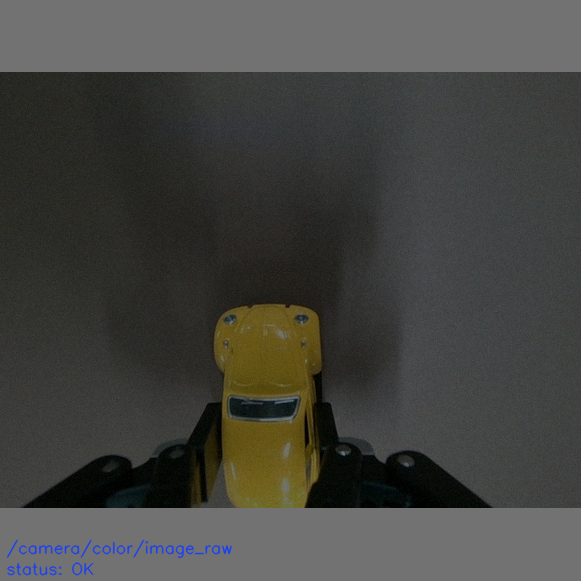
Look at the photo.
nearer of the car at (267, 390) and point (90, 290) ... the car at (267, 390)
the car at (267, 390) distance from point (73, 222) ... 12.1 cm
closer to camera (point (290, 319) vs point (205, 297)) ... point (290, 319)
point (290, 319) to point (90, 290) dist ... 10.1 cm
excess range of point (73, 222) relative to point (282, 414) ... 4.0 cm
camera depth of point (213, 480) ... 13.3 cm
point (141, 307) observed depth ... 16.7 cm
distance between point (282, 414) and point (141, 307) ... 8.9 cm
